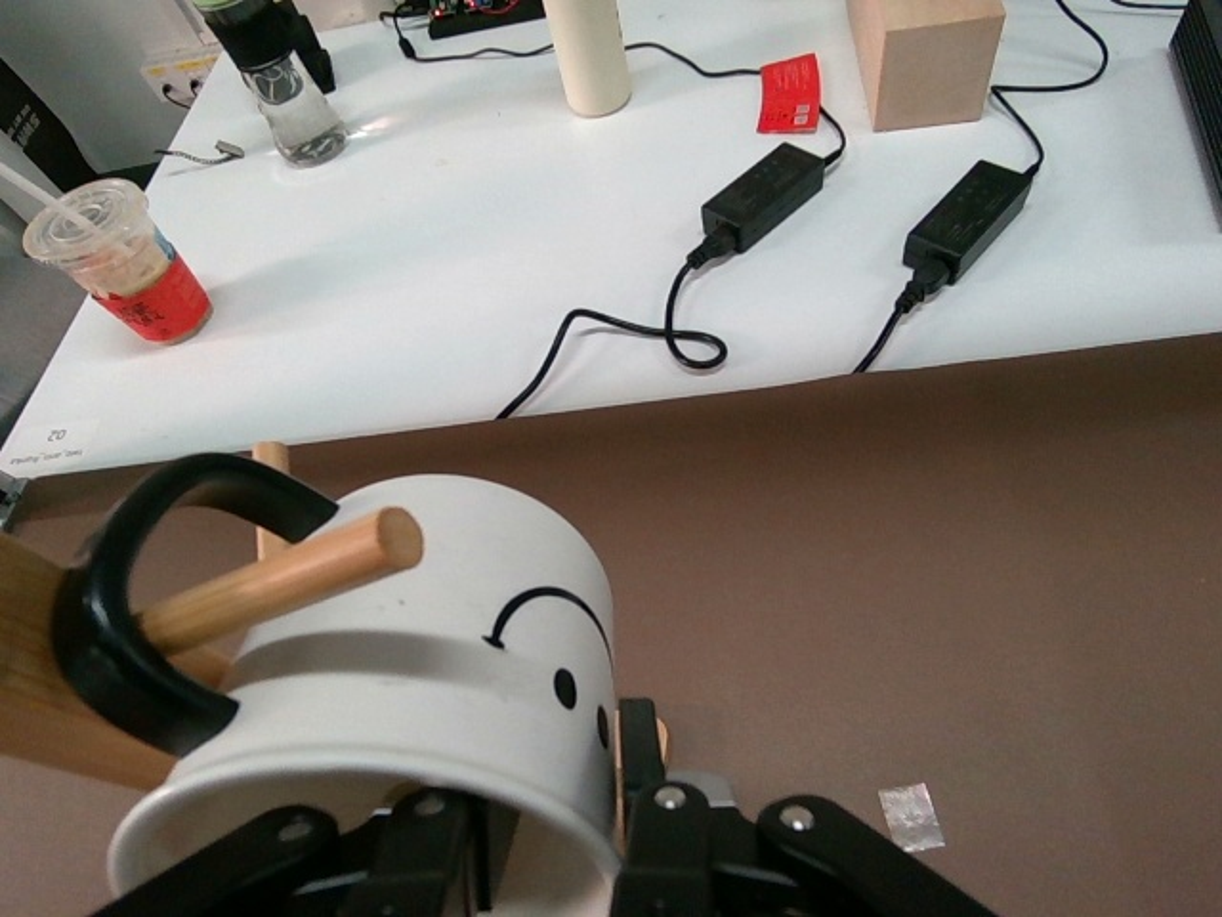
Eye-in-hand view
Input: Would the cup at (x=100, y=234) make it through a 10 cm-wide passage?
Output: yes
